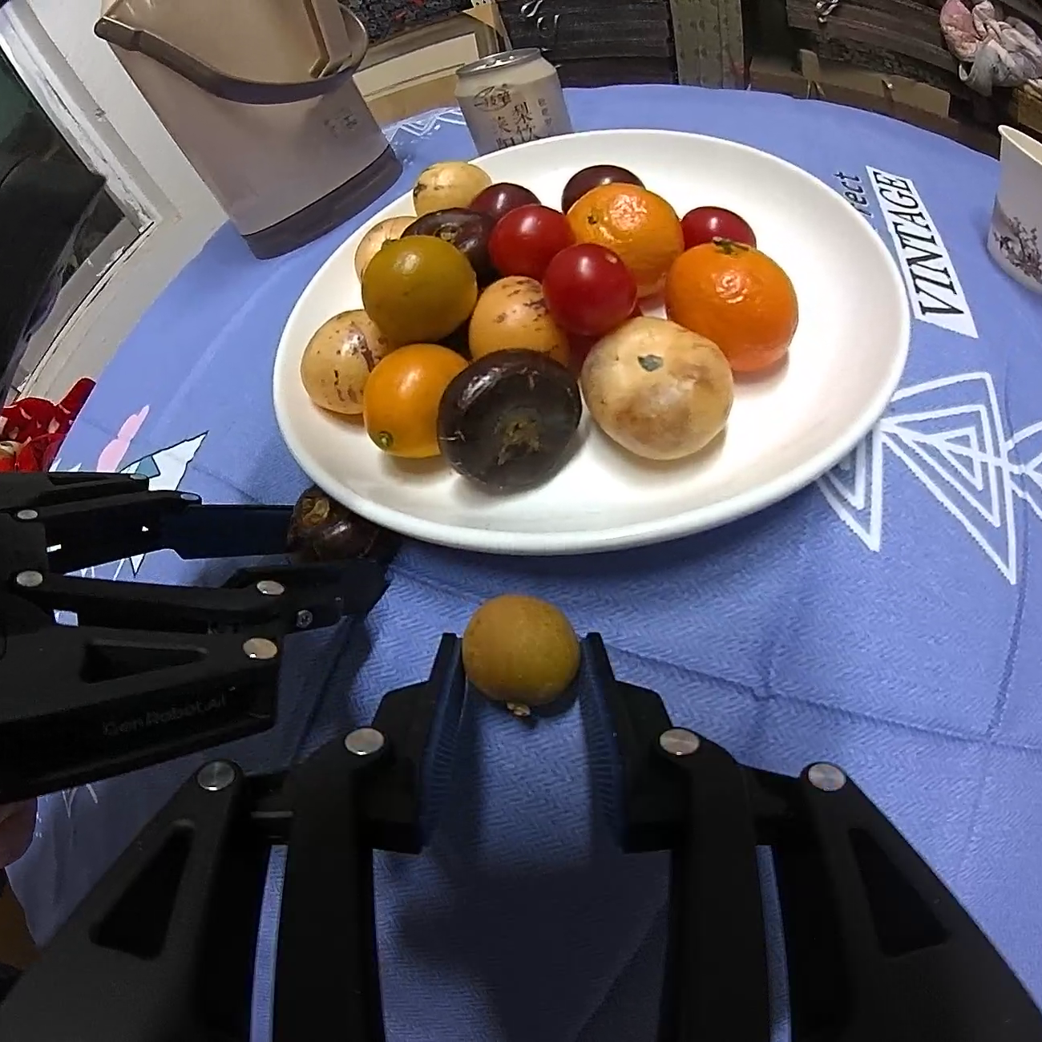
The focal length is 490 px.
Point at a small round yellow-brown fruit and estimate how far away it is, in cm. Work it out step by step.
Position in the image: (522, 654)
Edge pixels: (469, 621), (573, 683)
Span in the image = √((573 - 469)² + (683 - 621)²) = 121 px
Actual span ≈ 2.9 cm
Depth = focal length · actual span / span in the image = 490 · 2.9 / 121 = 11.7 cm
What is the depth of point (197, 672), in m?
0.071
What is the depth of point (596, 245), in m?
0.123
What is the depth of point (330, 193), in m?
0.296
